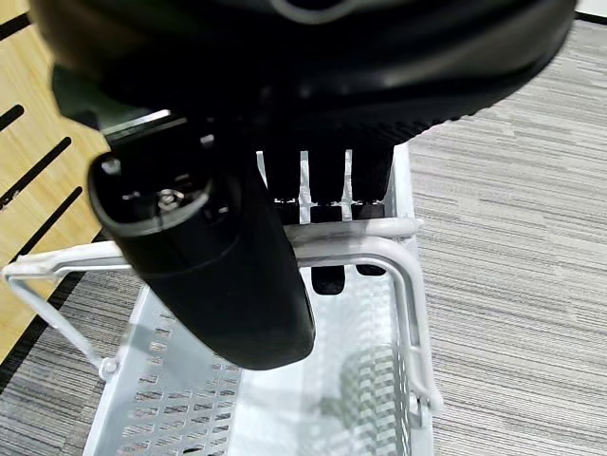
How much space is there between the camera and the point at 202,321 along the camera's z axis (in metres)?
0.072

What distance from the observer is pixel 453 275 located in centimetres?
71.5

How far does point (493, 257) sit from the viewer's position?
2.458ft

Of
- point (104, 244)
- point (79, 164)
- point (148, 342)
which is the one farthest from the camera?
point (79, 164)

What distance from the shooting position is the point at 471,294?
2.244ft

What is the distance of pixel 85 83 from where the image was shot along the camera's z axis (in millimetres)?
51

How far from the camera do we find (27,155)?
18.27 inches

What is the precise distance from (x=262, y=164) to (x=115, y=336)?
67.0 cm

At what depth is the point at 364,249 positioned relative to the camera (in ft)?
0.345

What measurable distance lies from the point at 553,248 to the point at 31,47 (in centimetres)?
120.1

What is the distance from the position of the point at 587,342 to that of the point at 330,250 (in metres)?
0.828

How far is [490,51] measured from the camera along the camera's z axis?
50 mm

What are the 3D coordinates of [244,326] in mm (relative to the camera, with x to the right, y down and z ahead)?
(-16, 23, 75)

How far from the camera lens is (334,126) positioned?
0.061 meters

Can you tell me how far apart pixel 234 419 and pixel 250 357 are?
34.5 centimetres

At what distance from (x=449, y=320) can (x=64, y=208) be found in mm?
832

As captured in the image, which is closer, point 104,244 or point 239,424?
point 104,244

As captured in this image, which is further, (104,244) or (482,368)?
(482,368)

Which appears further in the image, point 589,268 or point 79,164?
point 589,268

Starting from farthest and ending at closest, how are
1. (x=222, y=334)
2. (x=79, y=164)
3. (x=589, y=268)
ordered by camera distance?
(x=589, y=268) → (x=79, y=164) → (x=222, y=334)

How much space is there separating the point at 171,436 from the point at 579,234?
106.9cm

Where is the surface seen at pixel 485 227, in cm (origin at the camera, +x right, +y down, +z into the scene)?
(51.8, -3.0, 81.3)

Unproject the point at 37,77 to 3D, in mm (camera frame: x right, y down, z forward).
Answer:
(-433, -262, 456)
